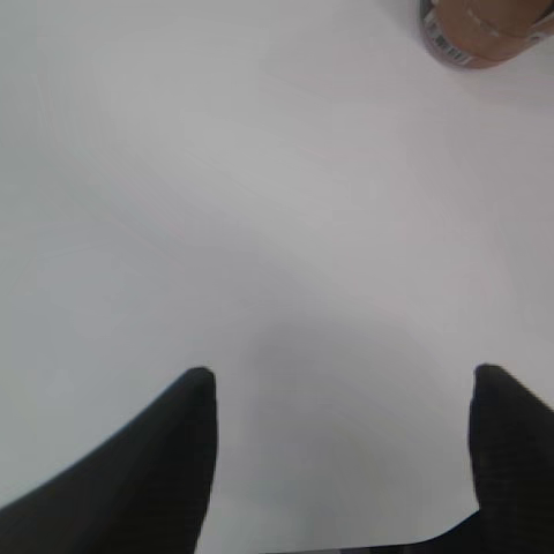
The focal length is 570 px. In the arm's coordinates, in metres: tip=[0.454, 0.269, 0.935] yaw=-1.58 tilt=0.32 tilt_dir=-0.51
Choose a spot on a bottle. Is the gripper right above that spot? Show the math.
Bottle: pixel (469, 34)
Where the gripper would land: (286, 290)
Error right in the picture ≈ 0.075 m
Error up in the picture ≈ 0.118 m
Picture right, in the arm's axes = (cos(yaw), sin(yaw)) = (cos(-1.58), sin(-1.58)) = (-0.009, -1.000)
Picture up, in the arm's axes = (-sin(yaw), cos(yaw)) = (1.000, -0.009)
Move = error right × picture right + error up × picture up = 0.075 × (-0.009, -1.000) + 0.118 × (1.000, -0.009) = (0.117, -0.076) m
New position = tip + move = (0.454, 0.269) + (0.117, -0.076) = (0.571, 0.193) m
Length of the move = √(0.117² + (-0.076)²) = 0.140 m
Lined up (within 0.02 m)? 0.140 ≥ 0.02, so no
